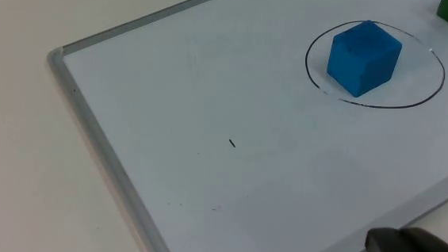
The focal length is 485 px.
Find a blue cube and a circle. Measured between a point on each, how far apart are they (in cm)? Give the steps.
Blue cube: at (362, 58), depth ≈ 48.2 cm
Circle: at (377, 102), depth ≈ 51.1 cm
Gap in the image plane ≈ 4.9 cm
Depth gap = 51.1 - 48.2 = 2.9 cm
Total distance = √(gap in the image plane² + depth gap²) = √(4.9² + 2.9²) = 5.7 cm
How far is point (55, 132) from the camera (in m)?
0.51
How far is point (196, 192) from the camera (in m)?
0.45
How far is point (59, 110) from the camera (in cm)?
53.3
